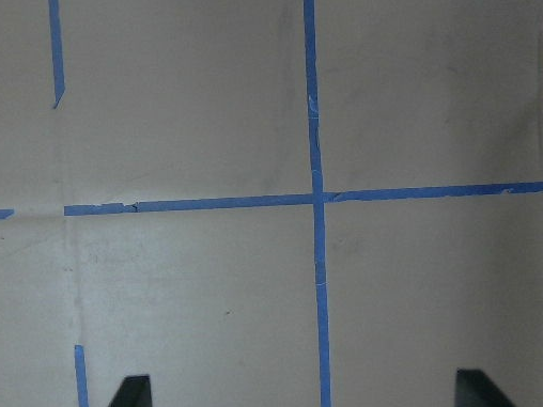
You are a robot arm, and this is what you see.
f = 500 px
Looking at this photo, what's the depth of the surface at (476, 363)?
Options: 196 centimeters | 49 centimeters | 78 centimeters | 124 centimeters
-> 49 centimeters
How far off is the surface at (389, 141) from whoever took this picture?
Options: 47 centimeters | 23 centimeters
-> 47 centimeters
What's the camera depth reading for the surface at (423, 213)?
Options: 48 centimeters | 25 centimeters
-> 48 centimeters
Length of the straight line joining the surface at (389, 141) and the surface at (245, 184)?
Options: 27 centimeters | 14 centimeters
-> 14 centimeters
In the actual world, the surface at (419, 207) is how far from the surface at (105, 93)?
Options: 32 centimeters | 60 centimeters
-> 32 centimeters
